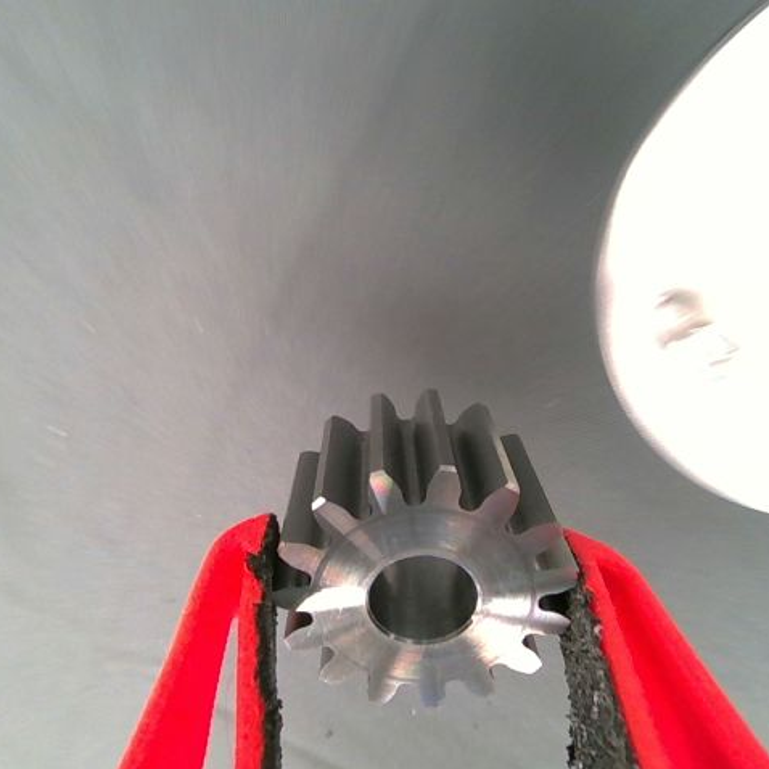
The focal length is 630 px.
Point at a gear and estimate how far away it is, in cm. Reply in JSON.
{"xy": [430, 555], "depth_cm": 8.7}
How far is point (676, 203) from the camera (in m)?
0.138
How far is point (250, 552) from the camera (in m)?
0.087
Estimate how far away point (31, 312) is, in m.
0.177
